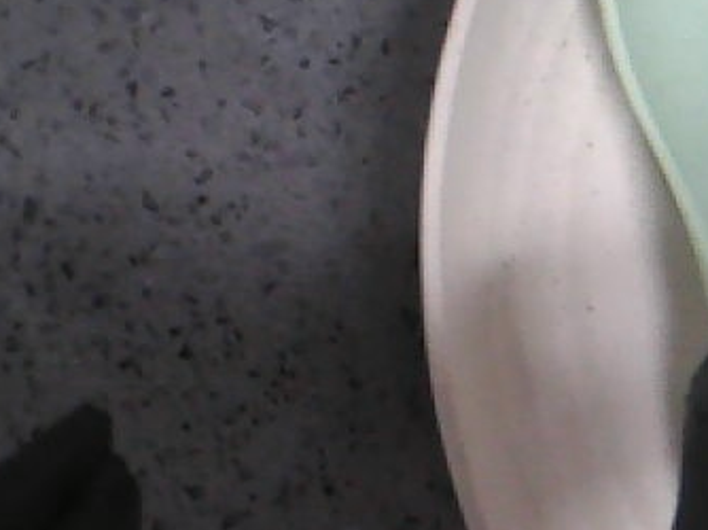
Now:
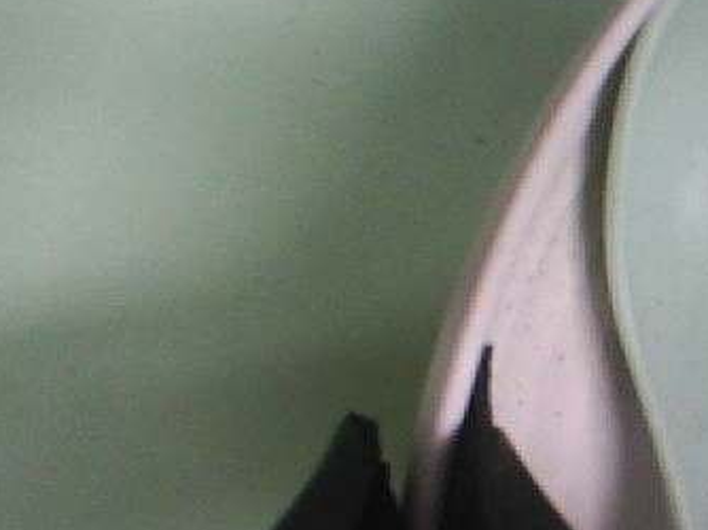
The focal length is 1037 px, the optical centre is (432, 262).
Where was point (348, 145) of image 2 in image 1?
out of view
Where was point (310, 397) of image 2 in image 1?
out of view
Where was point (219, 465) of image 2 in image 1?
out of view
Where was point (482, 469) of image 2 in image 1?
on the gripper
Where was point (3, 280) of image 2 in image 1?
out of view
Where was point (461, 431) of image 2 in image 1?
on the gripper
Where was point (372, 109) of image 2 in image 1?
out of view
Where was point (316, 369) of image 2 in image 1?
out of view
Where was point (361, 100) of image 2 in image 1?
out of view
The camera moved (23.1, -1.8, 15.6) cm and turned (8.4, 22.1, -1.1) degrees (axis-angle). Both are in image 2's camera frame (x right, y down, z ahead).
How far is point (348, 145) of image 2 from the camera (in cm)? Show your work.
In image 1: out of view, so can't triangulate
Estimated depth ≈ 21.9 cm
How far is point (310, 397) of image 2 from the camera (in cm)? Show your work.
In image 1: out of view, so can't triangulate
Estimated depth ≈ 20.3 cm
